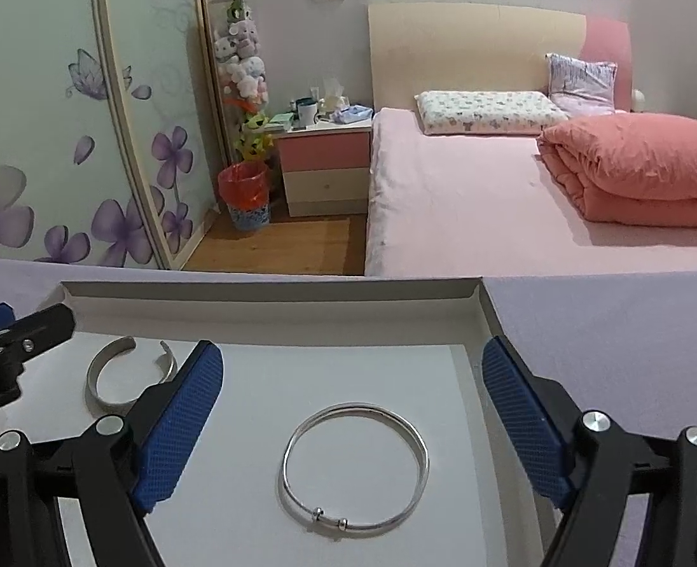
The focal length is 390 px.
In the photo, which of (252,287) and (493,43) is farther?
(493,43)

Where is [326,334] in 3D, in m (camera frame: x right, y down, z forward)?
(-0.014, 0.033, 0.249)

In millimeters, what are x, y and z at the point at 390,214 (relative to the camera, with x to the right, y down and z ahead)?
(112, -180, 1021)

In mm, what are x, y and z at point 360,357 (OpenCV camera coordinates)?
(7, 45, 237)

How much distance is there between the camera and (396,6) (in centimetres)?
155.5

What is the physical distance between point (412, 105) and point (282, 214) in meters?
0.88

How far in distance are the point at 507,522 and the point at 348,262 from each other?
1496mm

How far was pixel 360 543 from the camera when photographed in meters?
0.14

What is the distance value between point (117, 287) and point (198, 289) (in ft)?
0.23

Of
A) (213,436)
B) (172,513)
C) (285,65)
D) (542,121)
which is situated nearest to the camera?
(172,513)

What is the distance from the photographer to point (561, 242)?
2.794 feet

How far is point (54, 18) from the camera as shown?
743mm

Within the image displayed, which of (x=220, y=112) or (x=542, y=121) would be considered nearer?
(x=542, y=121)

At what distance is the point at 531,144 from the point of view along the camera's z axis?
1.37 m

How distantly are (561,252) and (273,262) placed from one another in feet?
3.89

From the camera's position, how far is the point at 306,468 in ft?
0.59

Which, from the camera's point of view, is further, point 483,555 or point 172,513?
point 172,513

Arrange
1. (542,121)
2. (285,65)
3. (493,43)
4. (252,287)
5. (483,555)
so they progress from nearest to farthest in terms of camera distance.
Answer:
(483,555)
(252,287)
(542,121)
(493,43)
(285,65)

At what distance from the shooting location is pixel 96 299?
0.27 meters

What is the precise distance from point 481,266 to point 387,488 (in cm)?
71.6

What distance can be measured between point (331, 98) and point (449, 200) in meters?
1.08

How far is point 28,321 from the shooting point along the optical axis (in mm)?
132

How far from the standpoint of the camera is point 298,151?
1.75 m
